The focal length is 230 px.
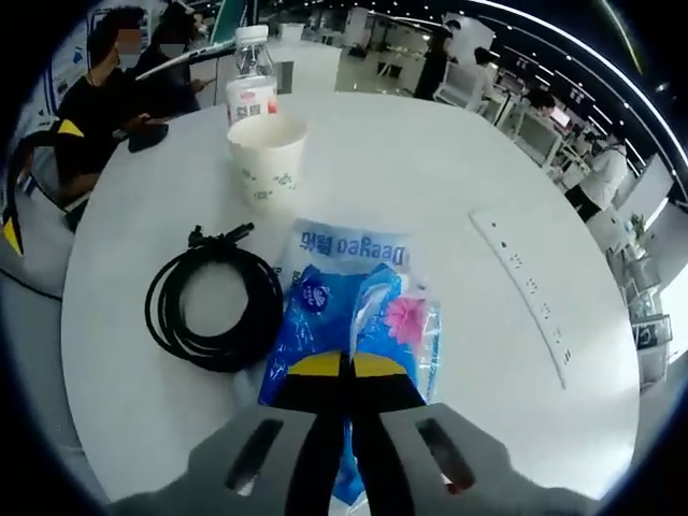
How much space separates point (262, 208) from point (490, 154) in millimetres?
520

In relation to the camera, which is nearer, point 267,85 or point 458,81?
point 267,85

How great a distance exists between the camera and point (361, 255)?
0.185m

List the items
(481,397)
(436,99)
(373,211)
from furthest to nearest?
(436,99) > (373,211) > (481,397)

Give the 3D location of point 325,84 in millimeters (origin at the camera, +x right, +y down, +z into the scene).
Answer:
(-189, -1439, 1536)

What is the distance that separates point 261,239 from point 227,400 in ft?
0.473

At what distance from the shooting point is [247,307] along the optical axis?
15.4 cm

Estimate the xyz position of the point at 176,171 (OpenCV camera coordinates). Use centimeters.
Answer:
(-24.1, -11.6, 23.8)

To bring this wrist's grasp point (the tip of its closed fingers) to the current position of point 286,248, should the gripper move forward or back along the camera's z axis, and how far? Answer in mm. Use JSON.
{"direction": "forward", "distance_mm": 61}

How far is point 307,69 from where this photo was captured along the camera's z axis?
136.2cm

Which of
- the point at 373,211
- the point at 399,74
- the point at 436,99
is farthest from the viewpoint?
the point at 399,74

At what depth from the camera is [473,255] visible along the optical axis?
236mm

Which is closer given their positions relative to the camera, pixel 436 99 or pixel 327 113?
pixel 327 113

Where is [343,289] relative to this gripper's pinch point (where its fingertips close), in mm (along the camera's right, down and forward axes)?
(-14, -35, 2)

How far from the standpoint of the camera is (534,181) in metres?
0.430

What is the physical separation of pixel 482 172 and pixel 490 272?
0.783 ft

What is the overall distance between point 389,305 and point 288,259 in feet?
0.333

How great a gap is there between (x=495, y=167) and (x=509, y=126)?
1.986m

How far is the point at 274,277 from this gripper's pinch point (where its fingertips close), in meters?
0.086

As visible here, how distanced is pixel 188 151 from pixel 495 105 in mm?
3642

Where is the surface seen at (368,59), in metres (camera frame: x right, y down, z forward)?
(0.449, -4.210, 3.580)

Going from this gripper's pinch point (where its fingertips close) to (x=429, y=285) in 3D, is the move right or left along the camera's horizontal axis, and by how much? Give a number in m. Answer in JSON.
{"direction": "right", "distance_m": 0.067}

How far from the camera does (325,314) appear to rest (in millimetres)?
124

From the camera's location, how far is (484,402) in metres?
0.144

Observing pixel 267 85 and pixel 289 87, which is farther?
pixel 289 87

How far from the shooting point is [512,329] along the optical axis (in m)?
0.189

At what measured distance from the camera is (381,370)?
0.290 ft
